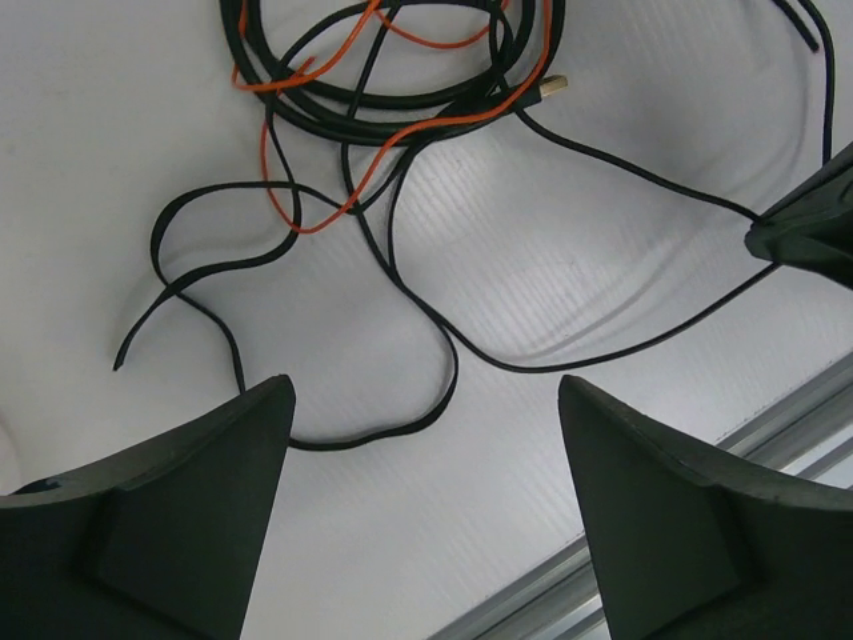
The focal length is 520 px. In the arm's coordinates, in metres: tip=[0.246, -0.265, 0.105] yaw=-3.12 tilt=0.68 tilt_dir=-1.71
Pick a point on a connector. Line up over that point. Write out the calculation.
Connector: at (553, 83)
Going straight down, the gripper lands at: (400, 322)
Gap right in the picture ≈ 0.066 m
Gap up in the picture ≈ 0.104 m
Picture right, in the arm's axes = (cos(yaw), sin(yaw)) = (cos(-3.12), sin(-3.12)) = (-1.000, -0.022)
Picture up, in the arm's axes = (-sin(yaw), cos(yaw)) = (0.022, -1.000)
Move = gap right · picture right + gap up · picture up = 0.066 · (-1.000, -0.022) + 0.104 · (0.022, -1.000) = (-0.064, -0.105) m
New position = tip + move = (0.246, -0.265) + (-0.064, -0.105) = (0.182, -0.370) m
Length of the move = √((-0.064)² + (-0.105)²) = 0.123 m
Lined up to begin with (within 0.02 m)? 0.123 ≥ 0.02, so no
